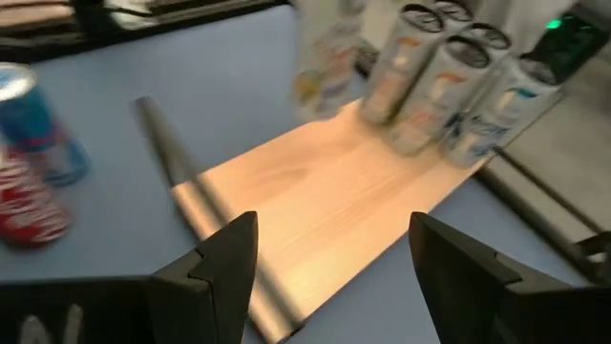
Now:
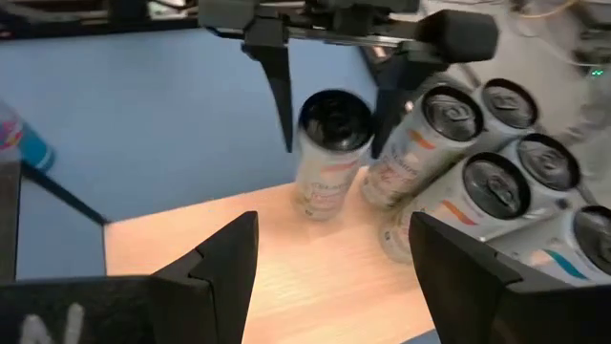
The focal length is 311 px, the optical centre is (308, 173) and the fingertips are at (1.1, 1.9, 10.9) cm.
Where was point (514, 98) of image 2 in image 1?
[452, 6]
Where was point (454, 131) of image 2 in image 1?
[430, 27]
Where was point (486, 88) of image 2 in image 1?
[434, 3]
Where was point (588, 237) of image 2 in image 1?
[531, 71]
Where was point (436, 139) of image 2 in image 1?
[420, 34]
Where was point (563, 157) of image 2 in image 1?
[498, 33]
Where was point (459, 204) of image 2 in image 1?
[451, 69]
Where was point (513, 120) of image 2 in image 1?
[459, 17]
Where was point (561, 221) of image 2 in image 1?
[512, 67]
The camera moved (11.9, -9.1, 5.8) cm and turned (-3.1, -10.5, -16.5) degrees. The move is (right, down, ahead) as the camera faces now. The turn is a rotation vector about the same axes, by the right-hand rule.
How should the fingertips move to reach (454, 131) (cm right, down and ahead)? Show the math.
In image 1: (430, 27)
Lens distortion: small
With the camera's turn undone = (430, 27) rotated by (3.1, 10.5, 16.5) degrees = (552, 44)
Disparity in x = 552 − 454 = 98 px
Pixels from centre = 552 − 308 = 244 px
Depth = (focal length × move right − pixels from centre × move ahead) / disparity = (311 × 11.9 − 244 × 5.8) / 98 = (3700.9 − 1415.2) / 98 = 2285.7 / 98 = 23.3 cm
Right of the camera ≈ 11.1 cm
Down from the camera ≈ -3.2 cm
From the fingertips = (right, down, depth) − fingertips = (11.1, -3.2, 23.3) − (1.1, 1.9, 10.9) = (10.0, -5.1, 12.4) cm
Between the fingers? no
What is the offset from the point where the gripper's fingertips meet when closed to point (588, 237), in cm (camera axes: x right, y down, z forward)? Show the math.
In image 1: (531, 71)
Lens distortion: small
With the camera's turn undone = (531, 71) rotated by (3.1, 10.5, 16.5) degrees = (664, 123)
Disparity in y = 123 − 237 = -114 px
Pixels from centre = 123 − 173 = -50 px
Depth = (focal length × move down − pixels from centre × move ahead) / disparity = (311 × (-9.1) − (-50) × 5.8) / (-114) = (-2830.1 − (-290)) / (-114) = -2540.1 / (-114) = 22.3 cm
Right of the camera ≈ 20.4 cm
Down from the camera ≈ 4.7 cm
From the fingertips = (right, down, depth) − fingertips = (20.4, 4.7, 22.3) − (1.1, 1.9, 10.9) = (19.3, 2.8, 11.4) cm
Between the fingers? no
